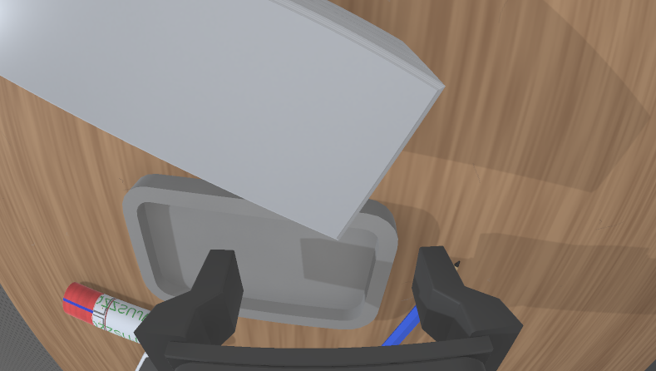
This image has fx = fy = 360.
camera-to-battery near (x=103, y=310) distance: 16.8 centimeters
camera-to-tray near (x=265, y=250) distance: 15.0 centimeters
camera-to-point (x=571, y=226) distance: 14.0 centimeters
